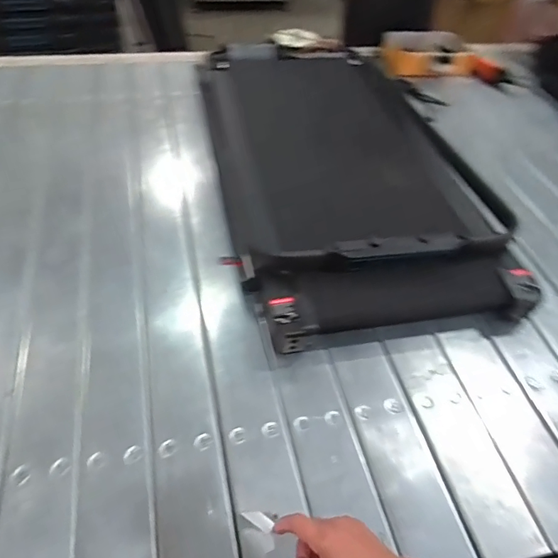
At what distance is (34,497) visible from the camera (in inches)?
23.66

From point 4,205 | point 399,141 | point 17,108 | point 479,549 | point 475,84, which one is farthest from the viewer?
point 475,84

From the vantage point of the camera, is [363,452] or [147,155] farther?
[147,155]

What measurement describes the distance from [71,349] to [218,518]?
368mm

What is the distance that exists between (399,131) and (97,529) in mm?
1060

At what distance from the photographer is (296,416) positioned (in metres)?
0.71

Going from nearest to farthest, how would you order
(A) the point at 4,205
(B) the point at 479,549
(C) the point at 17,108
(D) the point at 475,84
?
1. (B) the point at 479,549
2. (A) the point at 4,205
3. (C) the point at 17,108
4. (D) the point at 475,84

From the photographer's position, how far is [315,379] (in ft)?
2.50

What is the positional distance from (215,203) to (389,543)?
71.7 centimetres

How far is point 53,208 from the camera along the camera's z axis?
1.02 m

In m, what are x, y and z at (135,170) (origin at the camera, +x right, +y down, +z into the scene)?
(-0.363, -0.274, 1.149)

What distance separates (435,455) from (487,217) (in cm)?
52.9

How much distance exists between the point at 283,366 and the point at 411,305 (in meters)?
0.29

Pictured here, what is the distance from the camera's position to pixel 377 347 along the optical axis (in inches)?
32.05

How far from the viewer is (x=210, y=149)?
4.002 ft

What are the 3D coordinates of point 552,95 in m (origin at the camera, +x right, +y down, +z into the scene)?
(0.953, -0.641, 1.661)

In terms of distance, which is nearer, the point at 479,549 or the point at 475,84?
the point at 479,549

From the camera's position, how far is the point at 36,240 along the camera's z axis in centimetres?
93.3

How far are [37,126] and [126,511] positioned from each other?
1.12m

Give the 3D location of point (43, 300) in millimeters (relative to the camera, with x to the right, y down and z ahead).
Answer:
(-433, 40, 830)

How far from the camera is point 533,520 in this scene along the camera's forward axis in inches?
25.62

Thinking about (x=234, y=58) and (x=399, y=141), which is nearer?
(x=399, y=141)

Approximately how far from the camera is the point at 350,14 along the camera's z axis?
1802mm
